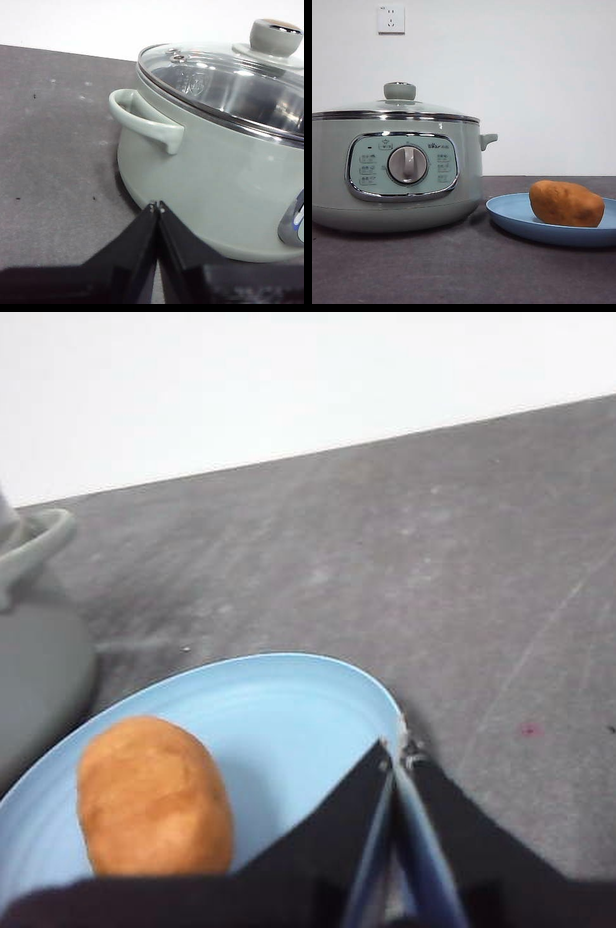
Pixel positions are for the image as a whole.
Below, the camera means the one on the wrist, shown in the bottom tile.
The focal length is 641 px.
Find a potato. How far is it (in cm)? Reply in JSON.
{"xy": [154, 798], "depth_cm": 24.3}
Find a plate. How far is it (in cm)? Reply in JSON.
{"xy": [286, 717], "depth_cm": 34.5}
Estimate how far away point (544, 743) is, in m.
0.297
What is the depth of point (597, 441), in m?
0.602
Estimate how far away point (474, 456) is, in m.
0.642
